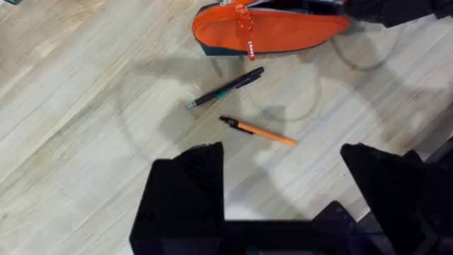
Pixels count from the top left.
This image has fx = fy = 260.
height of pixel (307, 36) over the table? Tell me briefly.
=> Its height is 6.6 cm.
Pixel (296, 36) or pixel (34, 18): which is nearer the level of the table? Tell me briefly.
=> It's pixel (34, 18).
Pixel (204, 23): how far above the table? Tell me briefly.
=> Its height is 6.9 cm.
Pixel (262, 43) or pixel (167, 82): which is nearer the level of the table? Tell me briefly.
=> Pixel (167, 82) is lower.
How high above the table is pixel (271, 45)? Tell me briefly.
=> Its height is 5.1 cm.
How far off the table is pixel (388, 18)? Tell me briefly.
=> Its height is 13.7 cm.
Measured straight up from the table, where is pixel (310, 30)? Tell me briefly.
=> Its height is 7.7 cm.
